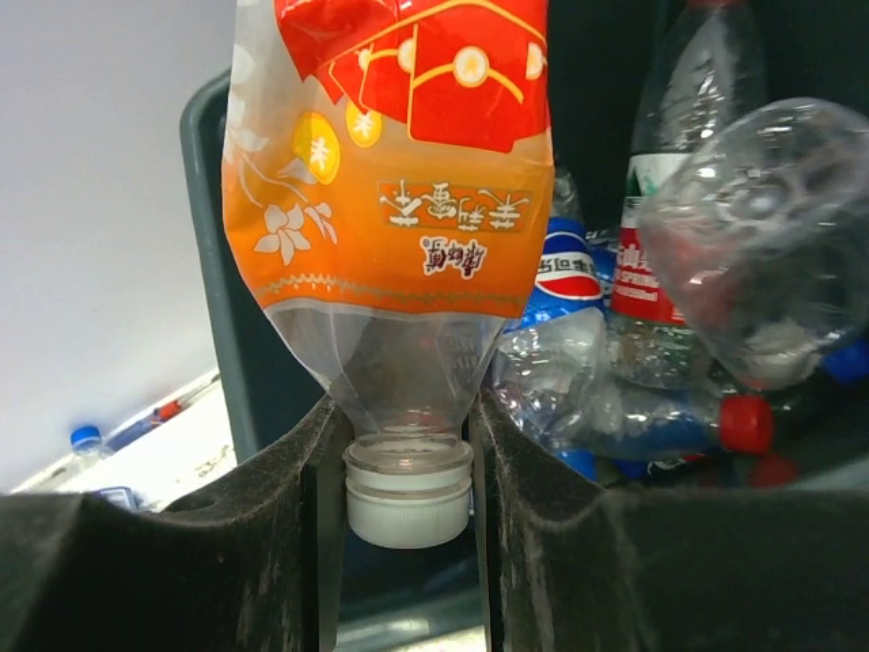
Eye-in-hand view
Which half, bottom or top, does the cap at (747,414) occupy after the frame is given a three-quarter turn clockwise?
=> top
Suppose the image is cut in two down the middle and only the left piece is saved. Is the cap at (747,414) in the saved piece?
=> no
